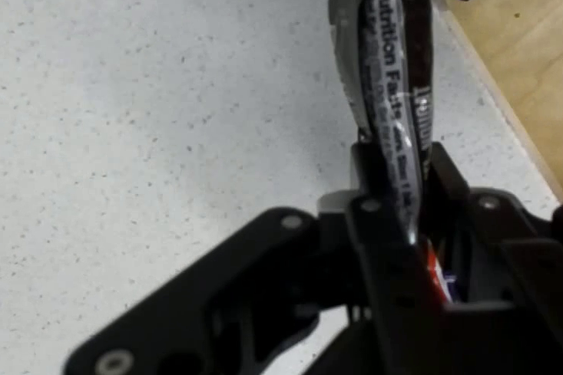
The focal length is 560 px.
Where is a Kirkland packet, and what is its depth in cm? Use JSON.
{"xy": [379, 4], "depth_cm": 13.5}
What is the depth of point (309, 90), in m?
0.235
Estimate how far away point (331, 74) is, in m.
0.230
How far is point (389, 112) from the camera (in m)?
0.139
